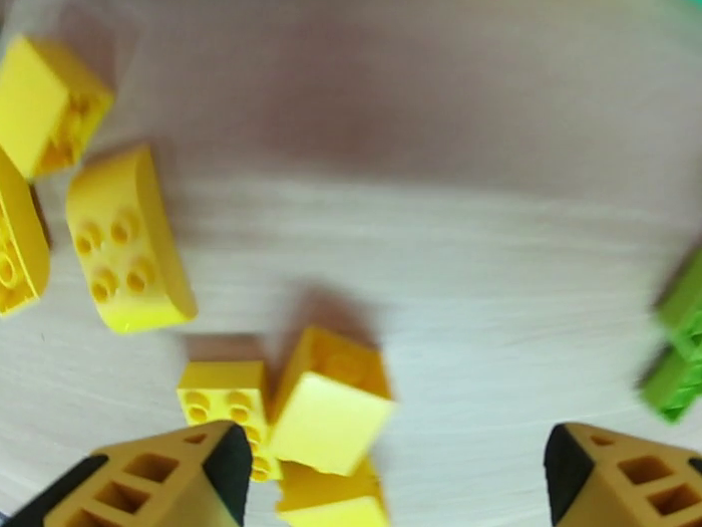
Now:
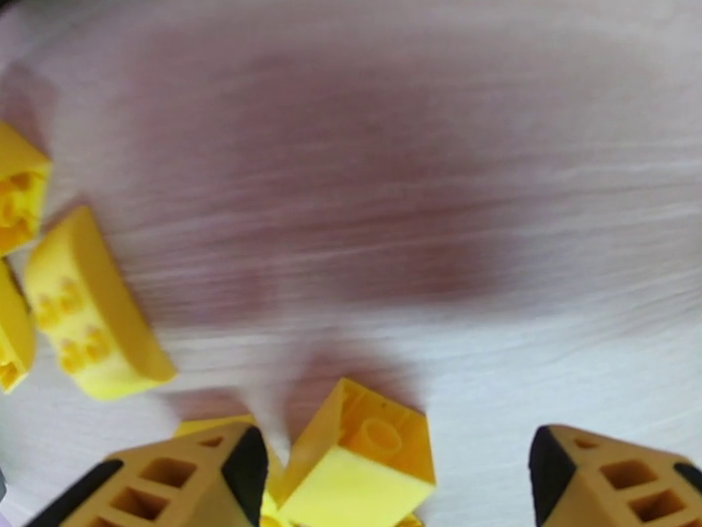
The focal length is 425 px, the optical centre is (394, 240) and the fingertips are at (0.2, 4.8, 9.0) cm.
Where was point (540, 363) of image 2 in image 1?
[499, 345]
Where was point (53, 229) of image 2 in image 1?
[107, 159]
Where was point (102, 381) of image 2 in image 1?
[132, 313]
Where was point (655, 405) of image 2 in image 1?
[584, 398]
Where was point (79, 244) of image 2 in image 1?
[140, 179]
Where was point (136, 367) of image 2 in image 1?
[174, 303]
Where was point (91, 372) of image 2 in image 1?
[124, 303]
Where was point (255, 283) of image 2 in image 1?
[281, 241]
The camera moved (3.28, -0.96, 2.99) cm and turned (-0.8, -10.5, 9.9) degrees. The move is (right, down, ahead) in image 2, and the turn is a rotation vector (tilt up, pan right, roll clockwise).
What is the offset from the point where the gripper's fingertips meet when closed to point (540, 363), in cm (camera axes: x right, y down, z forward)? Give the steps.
Match in image 1: (499, 345)
Lens distortion: small
Corrected for the turn = (499, 345) rotated by (0.8, 10.5, -9.9) degrees = (603, 318)
Parallax in x = 603 − 540 = 63 px
Pixels from centre = 603 − 394 = 209 px
Depth = (focal length × move right − pixels from centre × move ahead) / parallax = (425 × 3.28 − 209 × 2.99) / 63 = (1394 − 624.91) / 63 = 769.09 / 63 = 12.2 cm
Right of the camera ≈ 4.5 cm
Down from the camera ≈ 3.8 cm
From the fingertips = (right, down, depth) − fingertips = (4.5, 3.8, 12.2) − (0.2, 4.8, 9.0) = (4.3, -1.0, 3.2) cm
Between the fingers? no
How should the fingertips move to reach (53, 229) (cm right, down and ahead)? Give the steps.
Match in image 1: (107, 159)
Lens distortion: too large to triangulate
Depth by eye ≈ 9.9 cm
Right of the camera ≈ -10.9 cm
Down from the camera ≈ -0.4 cm
From the fingertips = (right, down, depth) − fingertips = (-10.9, -0.4, 9.9) − (0.2, 4.8, 9.0) = (-11.1, -5.2, 0.9) cm
Between the fingers? no
